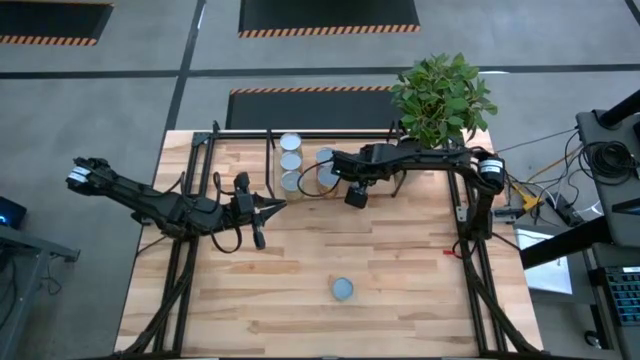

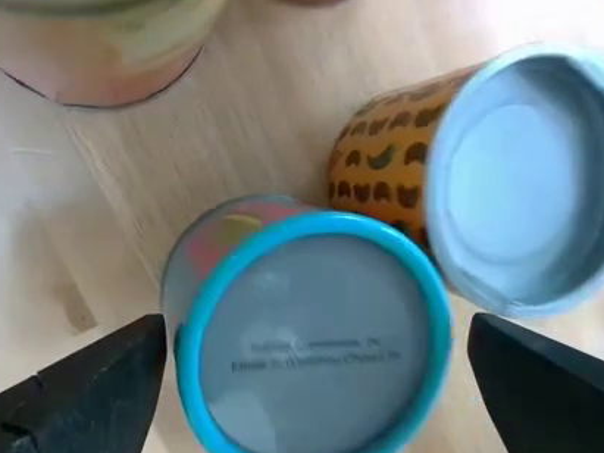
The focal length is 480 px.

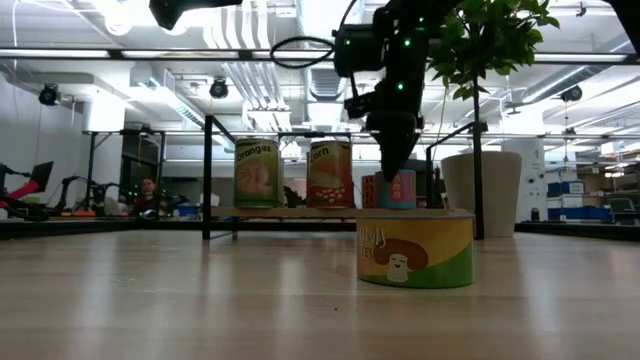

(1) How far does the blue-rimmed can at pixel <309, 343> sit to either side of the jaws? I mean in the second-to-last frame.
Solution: 0.4 centimeters left
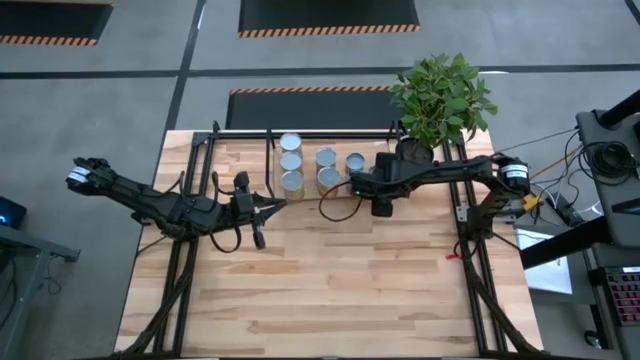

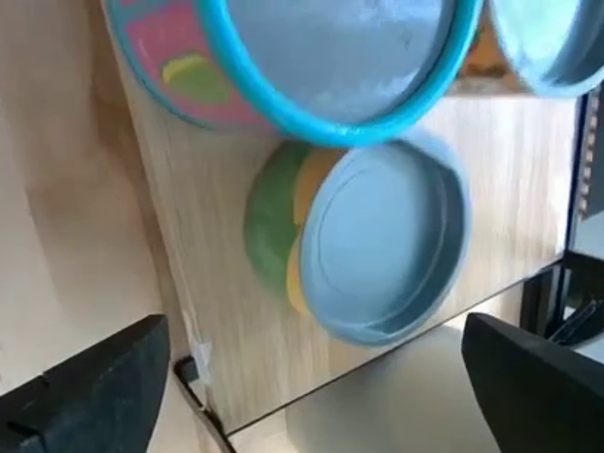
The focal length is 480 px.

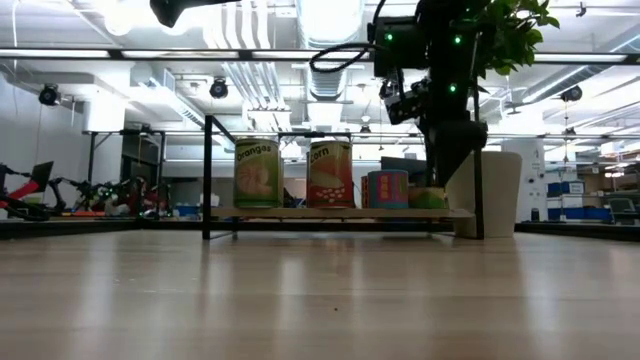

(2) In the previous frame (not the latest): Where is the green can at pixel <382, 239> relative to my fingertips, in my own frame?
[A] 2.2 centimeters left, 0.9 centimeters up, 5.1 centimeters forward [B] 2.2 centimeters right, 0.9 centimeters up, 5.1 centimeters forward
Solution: B
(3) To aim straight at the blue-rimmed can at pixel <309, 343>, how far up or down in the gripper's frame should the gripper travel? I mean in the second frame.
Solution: 0.2 centimeters up
